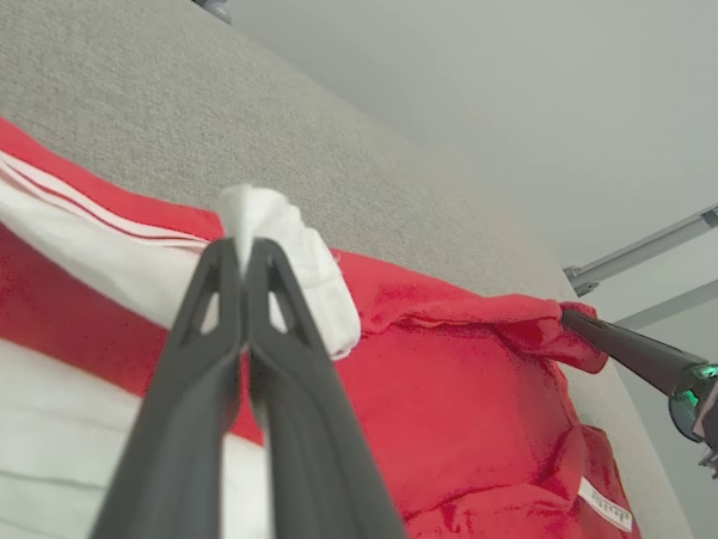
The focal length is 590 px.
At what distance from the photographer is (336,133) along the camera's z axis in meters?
0.407

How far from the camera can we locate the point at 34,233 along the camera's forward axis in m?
0.145

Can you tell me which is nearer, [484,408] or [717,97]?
[484,408]

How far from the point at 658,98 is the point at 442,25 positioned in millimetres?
401

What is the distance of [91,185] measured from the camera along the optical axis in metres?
0.185

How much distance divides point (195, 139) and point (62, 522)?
0.179 meters

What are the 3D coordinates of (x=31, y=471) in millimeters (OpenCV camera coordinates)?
(-83, 52, 141)

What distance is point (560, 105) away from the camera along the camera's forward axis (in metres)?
0.929

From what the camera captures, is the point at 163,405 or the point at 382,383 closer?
the point at 163,405

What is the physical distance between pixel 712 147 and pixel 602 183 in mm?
180

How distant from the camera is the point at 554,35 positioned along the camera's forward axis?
0.810 m

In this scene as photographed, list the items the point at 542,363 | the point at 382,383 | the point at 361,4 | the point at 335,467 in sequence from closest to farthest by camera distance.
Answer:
the point at 335,467
the point at 382,383
the point at 542,363
the point at 361,4

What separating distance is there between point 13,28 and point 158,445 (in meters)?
0.224

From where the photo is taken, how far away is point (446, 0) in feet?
2.397

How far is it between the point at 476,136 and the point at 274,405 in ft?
3.042

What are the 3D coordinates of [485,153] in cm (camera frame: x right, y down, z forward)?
(20.2, -19.0, 98.8)

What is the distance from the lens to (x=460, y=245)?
466mm

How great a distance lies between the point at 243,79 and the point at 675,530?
510 millimetres

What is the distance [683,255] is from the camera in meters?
1.301

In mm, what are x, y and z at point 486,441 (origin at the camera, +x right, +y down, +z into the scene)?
(65, 90, 332)

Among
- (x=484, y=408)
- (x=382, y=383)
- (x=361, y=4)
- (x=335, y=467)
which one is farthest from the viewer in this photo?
(x=361, y=4)

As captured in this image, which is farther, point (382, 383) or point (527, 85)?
point (527, 85)

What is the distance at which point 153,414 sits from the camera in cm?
6.9
